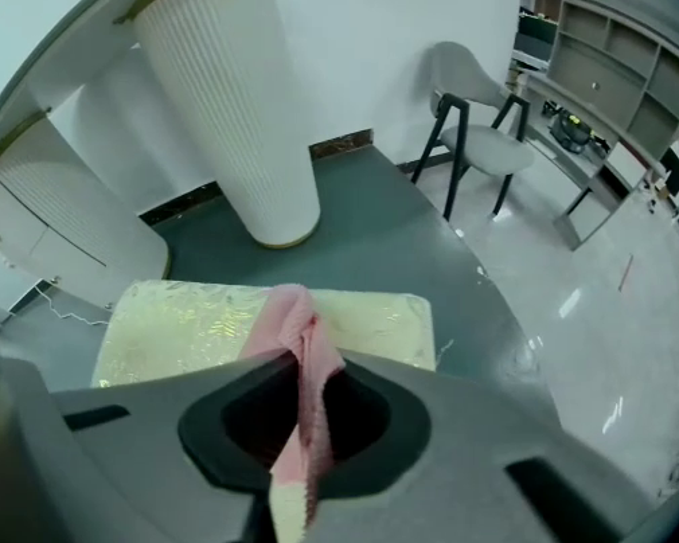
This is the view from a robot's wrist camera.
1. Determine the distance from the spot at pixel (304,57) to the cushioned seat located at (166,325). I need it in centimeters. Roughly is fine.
91 centimeters
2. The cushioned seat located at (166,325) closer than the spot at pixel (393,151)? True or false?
True
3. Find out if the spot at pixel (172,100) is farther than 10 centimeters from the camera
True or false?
True
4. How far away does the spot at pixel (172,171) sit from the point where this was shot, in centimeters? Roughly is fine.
65 centimeters
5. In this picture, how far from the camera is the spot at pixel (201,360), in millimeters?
135 millimeters
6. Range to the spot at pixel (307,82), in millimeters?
584 millimeters
